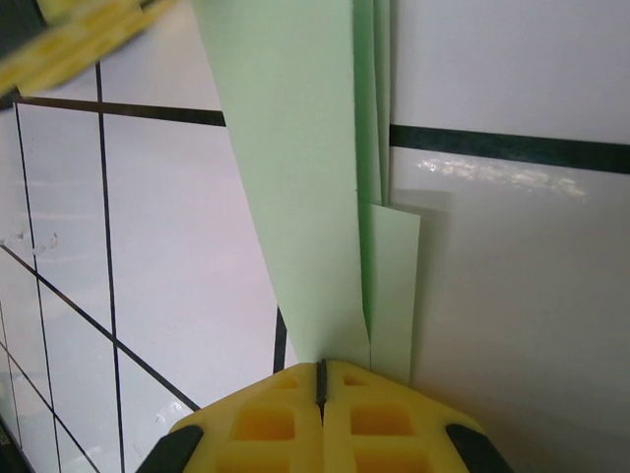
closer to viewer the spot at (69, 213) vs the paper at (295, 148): paper at (295, 148)
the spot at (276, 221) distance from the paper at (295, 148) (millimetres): 19
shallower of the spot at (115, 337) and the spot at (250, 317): spot at (250, 317)
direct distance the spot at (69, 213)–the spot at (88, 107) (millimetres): 57
